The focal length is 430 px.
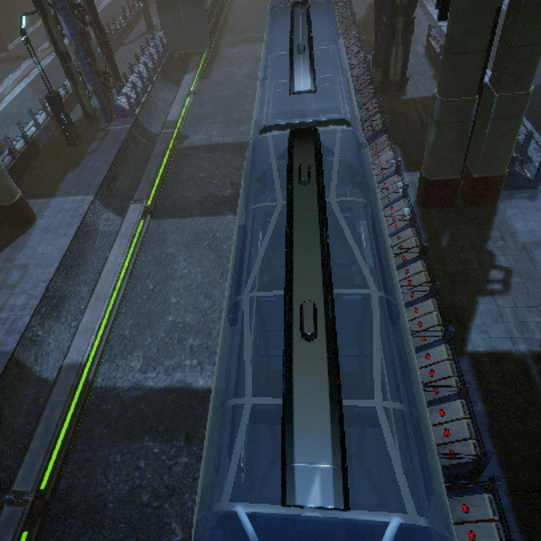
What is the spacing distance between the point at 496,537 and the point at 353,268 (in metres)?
5.34

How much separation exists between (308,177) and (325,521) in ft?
15.1

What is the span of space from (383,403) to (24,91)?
91.0 ft

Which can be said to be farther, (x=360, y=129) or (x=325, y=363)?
(x=360, y=129)

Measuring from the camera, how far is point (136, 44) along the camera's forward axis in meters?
26.6

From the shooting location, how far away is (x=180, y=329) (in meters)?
12.7

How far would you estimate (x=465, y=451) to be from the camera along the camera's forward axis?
8.29 meters

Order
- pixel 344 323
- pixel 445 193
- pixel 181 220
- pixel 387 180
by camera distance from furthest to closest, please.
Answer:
pixel 181 220 > pixel 387 180 > pixel 445 193 > pixel 344 323

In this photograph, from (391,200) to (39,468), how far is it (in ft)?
37.8

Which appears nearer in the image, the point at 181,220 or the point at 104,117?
the point at 181,220

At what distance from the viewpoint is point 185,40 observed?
23.7 metres

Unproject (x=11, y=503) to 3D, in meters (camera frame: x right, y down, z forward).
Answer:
(-5.65, 4.99, 9.32)

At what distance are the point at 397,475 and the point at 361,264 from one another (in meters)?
2.56

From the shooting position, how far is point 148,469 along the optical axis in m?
10.3

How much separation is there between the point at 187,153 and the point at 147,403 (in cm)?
1173

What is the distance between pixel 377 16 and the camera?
18.2m

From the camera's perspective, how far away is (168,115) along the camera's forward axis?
2018 centimetres

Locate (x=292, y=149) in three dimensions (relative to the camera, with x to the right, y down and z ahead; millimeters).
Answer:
(363, -2152, 7390)

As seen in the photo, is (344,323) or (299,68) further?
(299,68)

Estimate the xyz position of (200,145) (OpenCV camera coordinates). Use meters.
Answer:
(-3.33, -5.90, 19.30)

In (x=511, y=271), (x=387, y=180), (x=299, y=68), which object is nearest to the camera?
(x=299, y=68)

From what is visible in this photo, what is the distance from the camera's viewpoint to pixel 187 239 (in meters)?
15.2

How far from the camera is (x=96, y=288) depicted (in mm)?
13139
